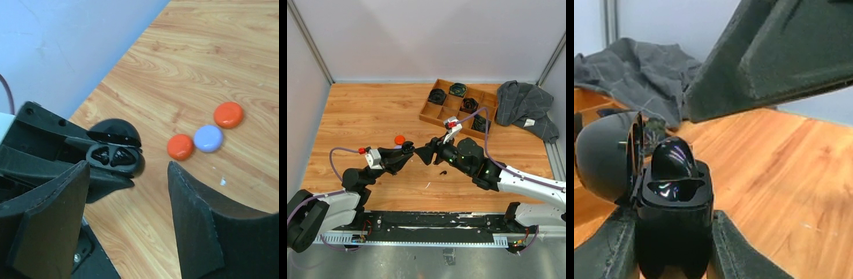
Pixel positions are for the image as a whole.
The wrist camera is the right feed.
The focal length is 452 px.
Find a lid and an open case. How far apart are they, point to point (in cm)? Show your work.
Lid: pixel (602, 154), depth ≈ 11.2 cm
Open case: pixel (671, 224), depth ≈ 11.0 cm
Difference across the image ≈ 2.4 cm
Depth difference = 11.2 − 11.0 = 0.2 cm
Total distance = √(difference across the image² + depth difference²) = √(2.4² + 0.2²) = 2.4 cm
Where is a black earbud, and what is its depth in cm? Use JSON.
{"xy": [671, 159], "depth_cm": 13.3}
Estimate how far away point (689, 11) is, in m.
0.877
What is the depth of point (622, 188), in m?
0.113
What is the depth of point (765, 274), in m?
0.088
